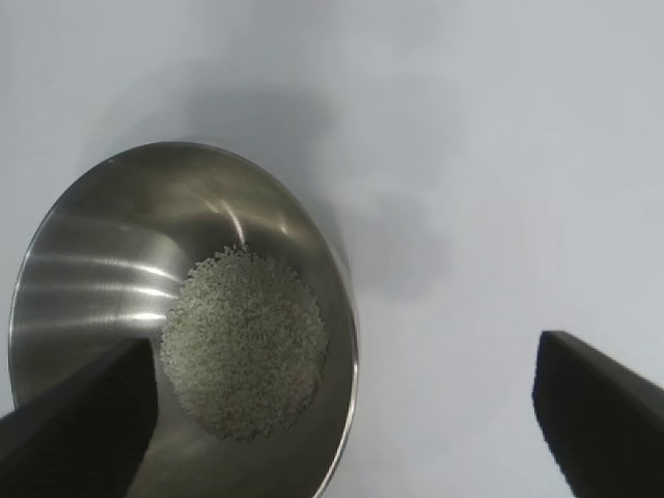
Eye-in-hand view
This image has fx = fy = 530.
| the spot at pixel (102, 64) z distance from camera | 36cm |
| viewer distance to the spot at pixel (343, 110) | 32cm |
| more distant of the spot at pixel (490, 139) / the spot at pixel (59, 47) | The spot at pixel (59, 47) |
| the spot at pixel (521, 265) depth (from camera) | 29cm |
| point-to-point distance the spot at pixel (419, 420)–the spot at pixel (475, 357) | 5cm |
